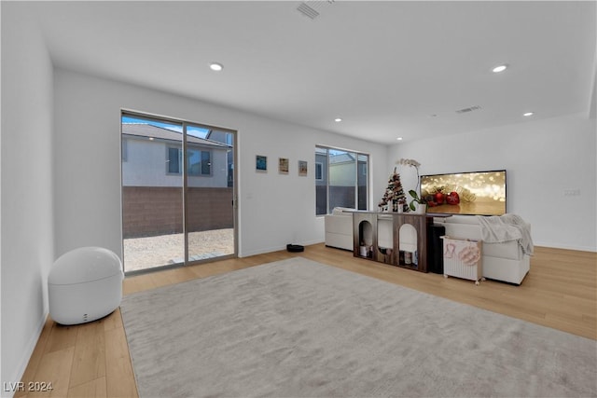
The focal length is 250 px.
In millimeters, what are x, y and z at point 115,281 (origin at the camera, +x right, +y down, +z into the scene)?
(-1700, 770, 2330)

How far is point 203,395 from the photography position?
4.61 feet

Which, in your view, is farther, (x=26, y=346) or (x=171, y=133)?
(x=171, y=133)

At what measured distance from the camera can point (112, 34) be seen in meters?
2.39

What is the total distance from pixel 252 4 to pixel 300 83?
5.01ft

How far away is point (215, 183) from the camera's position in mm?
4410

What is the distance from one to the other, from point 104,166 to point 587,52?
5.81 metres

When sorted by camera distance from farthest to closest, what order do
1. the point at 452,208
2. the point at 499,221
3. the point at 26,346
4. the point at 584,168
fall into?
the point at 452,208, the point at 584,168, the point at 499,221, the point at 26,346

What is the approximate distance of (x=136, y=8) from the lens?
81.7 inches

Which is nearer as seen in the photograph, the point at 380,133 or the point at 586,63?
the point at 586,63

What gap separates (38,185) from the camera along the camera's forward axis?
7.31 ft

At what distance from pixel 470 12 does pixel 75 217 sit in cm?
469

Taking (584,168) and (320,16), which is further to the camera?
(584,168)

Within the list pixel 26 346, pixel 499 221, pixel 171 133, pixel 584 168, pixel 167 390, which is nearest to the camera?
pixel 167 390

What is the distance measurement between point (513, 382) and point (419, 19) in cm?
277

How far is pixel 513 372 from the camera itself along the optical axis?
155 centimetres

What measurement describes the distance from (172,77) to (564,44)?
4436 millimetres

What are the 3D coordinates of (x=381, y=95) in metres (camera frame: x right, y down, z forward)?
(1.31, -1.63, 3.95)

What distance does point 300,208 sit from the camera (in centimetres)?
564

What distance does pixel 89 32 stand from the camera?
2.36 metres

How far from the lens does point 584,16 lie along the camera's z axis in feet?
7.06

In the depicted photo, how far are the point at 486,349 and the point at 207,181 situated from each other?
409 cm

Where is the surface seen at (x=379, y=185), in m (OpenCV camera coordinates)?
(2.43, -0.39, 7.55)
